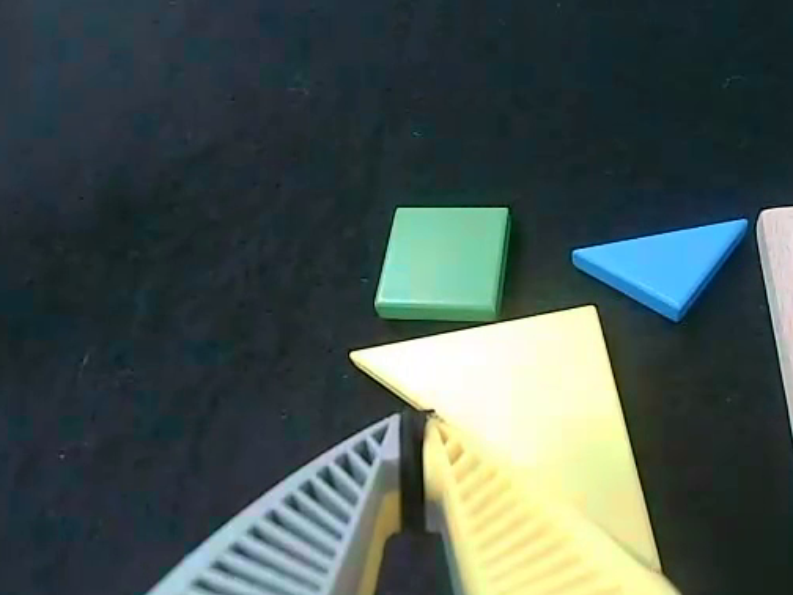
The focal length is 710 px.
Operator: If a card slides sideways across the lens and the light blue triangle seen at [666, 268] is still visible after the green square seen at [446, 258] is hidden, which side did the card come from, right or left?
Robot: Left.
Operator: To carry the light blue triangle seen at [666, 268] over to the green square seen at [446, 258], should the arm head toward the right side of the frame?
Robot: No.
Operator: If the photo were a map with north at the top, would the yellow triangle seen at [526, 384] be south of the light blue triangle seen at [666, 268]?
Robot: Yes.
